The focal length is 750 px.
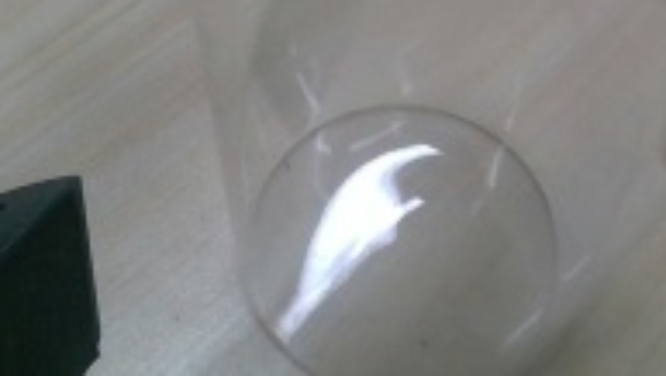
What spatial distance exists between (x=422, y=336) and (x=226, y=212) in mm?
44

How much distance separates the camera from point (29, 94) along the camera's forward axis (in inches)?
6.16

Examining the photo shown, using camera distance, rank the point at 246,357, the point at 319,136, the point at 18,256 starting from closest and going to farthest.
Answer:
the point at 18,256
the point at 246,357
the point at 319,136

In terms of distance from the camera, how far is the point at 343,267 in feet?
0.457

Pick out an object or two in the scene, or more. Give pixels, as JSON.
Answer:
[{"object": "clear glass jar", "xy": [412, 87]}]

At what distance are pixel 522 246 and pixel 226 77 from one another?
0.071 m

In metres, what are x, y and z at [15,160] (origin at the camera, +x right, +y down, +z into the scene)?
(-0.062, -0.006, 0.149)

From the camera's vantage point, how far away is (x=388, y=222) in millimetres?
145

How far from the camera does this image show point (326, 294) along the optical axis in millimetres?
137

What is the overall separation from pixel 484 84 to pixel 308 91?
0.127ft

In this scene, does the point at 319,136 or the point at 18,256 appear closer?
the point at 18,256

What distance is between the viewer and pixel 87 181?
147 millimetres

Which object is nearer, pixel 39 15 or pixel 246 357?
pixel 246 357

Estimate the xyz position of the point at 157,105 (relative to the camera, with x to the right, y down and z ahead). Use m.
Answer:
(-0.036, -0.017, 0.157)

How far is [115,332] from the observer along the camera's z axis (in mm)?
133

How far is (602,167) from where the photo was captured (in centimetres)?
15.3

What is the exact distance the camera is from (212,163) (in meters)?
0.150
